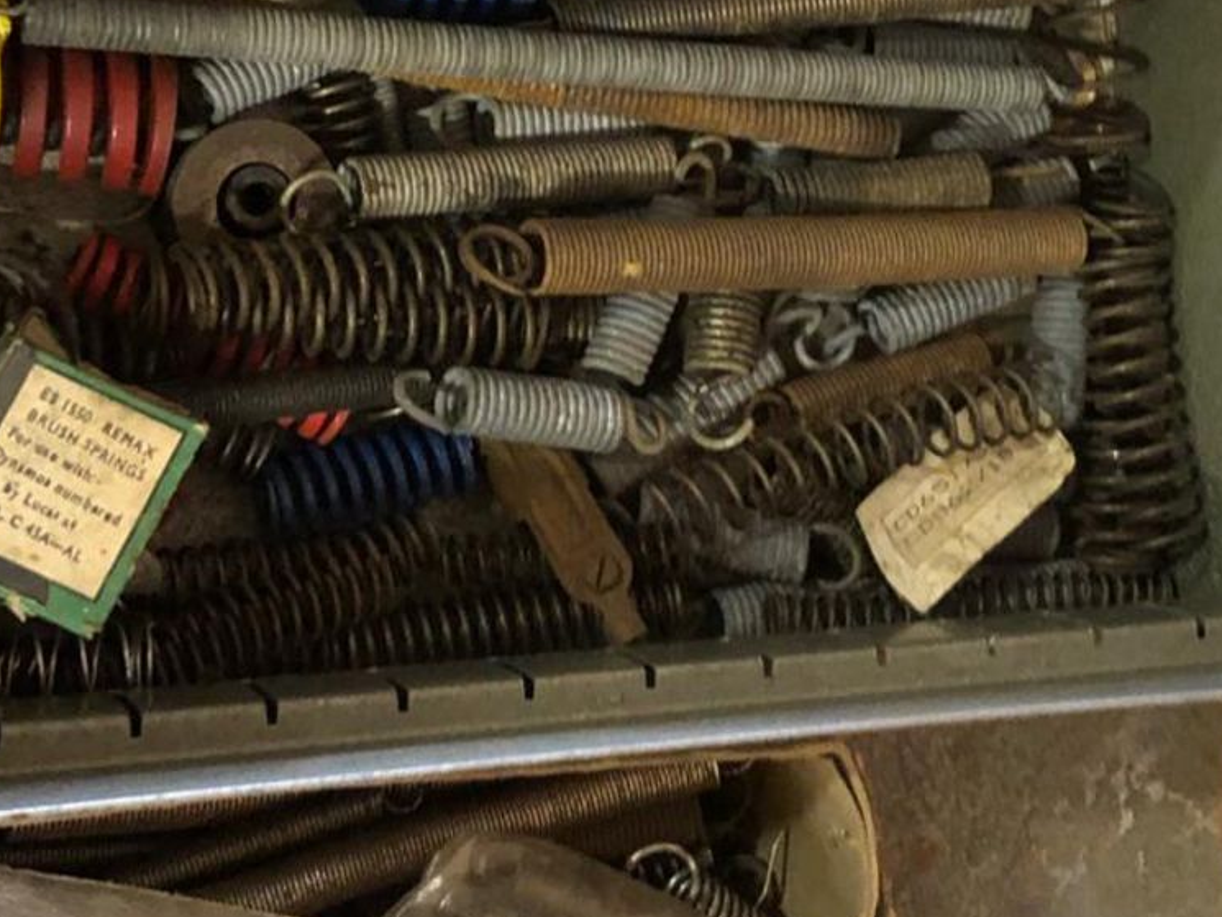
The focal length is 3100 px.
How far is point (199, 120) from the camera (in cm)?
66.8
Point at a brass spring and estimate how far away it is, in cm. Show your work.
Pixel: (766, 250)
Endpoints: (463, 256), (1081, 243)
Size in pixels = √((1081 − 463)² + (256 − 243)²) = 618 px
Real size ≈ 13.6 cm
Distance = focal length × real size / size in pixels = 3100 × 13.6 / 618 = 68.2 cm
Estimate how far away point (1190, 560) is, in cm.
72.8
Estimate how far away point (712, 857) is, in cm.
70.2
